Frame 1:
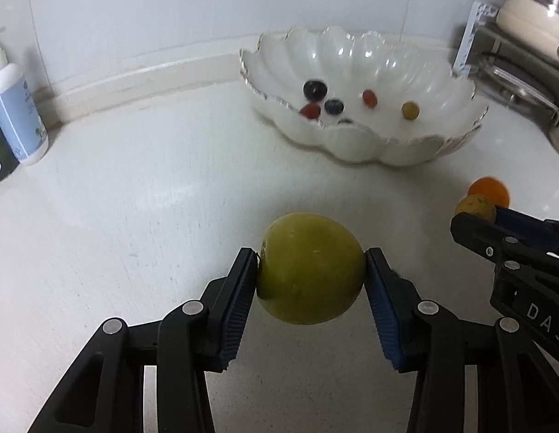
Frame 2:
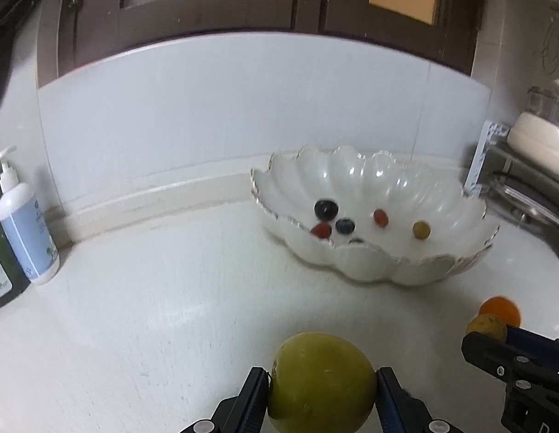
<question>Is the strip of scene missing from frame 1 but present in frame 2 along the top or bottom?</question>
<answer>top</answer>
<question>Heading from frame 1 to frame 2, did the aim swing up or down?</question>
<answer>up</answer>
